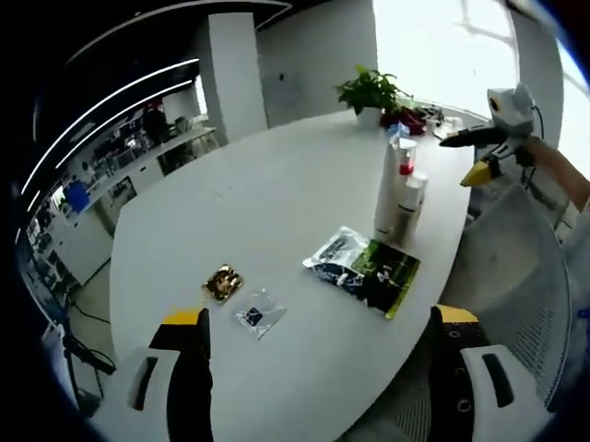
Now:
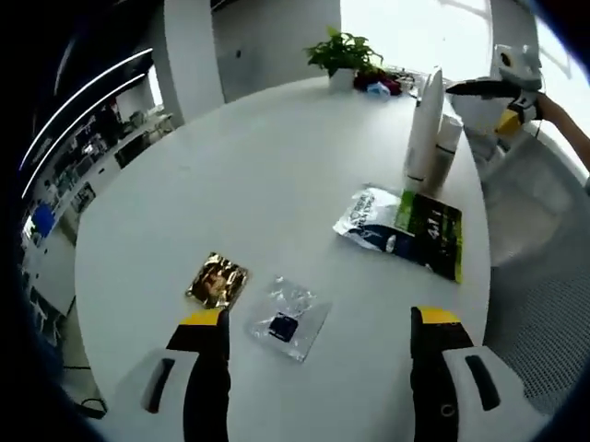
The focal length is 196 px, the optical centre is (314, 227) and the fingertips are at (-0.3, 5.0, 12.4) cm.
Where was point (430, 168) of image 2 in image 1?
[394, 223]
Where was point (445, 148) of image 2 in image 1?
[405, 207]
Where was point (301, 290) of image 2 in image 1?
[273, 296]
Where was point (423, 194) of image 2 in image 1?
[388, 243]
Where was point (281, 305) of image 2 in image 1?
[258, 303]
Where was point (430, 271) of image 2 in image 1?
[366, 305]
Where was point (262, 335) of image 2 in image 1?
[240, 319]
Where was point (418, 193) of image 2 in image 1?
[382, 243]
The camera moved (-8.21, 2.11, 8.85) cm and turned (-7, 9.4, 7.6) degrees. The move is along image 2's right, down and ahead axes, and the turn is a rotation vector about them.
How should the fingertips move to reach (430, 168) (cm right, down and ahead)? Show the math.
Same point in image 1: (394, 223)
Lens distortion: too large to triangulate
Estimated depth ≈ 21.7 cm
Right of the camera ≈ 15.2 cm
Down from the camera ≈ -7.7 cm
Offset = (right, down, depth) - fingertips = (15.2, -7.7, 21.7) - (-0.3, 5.0, 12.4) = (15.5, -12.7, 9.3) cm
Between the fingers? no
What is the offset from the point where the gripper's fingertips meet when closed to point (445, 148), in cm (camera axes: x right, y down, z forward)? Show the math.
Same point in image 1: (405, 207)
Lens distortion: too large to triangulate
Estimated depth ≈ 19.0 cm
Right of the camera ≈ 16.4 cm
Down from the camera ≈ -9.8 cm
Offset = (right, down, depth) - fingertips = (16.4, -9.8, 19.0) - (-0.3, 5.0, 12.4) = (16.7, -14.8, 6.6) cm
Between the fingers? no
